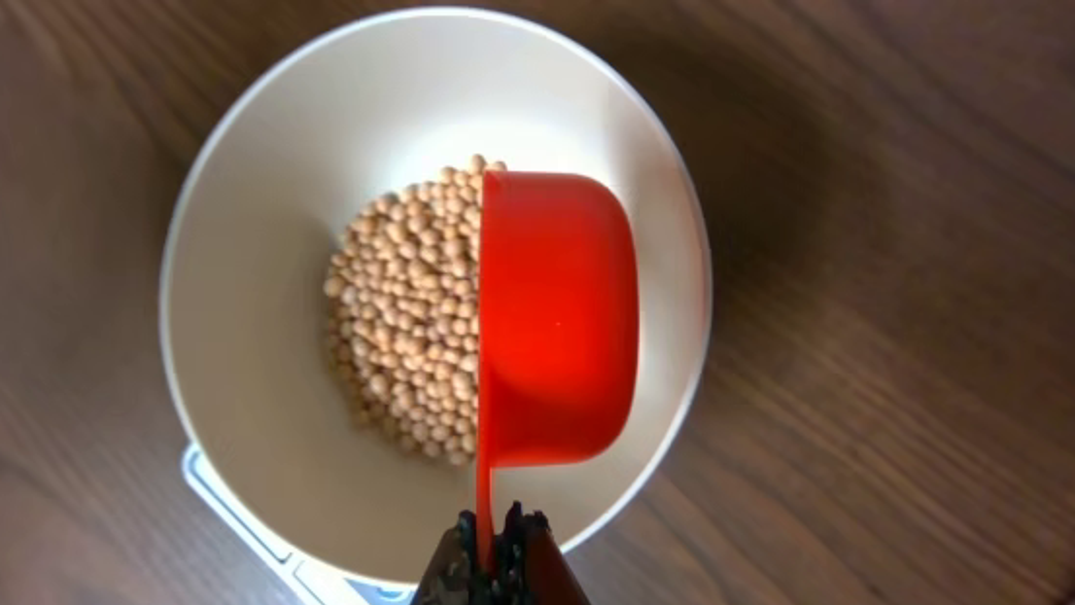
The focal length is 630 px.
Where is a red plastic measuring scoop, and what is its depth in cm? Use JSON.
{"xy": [558, 288], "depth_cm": 9.5}
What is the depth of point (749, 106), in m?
0.252
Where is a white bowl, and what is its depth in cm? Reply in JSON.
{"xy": [420, 88], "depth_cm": 20.7}
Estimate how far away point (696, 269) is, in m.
0.160
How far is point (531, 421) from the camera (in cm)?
9.5
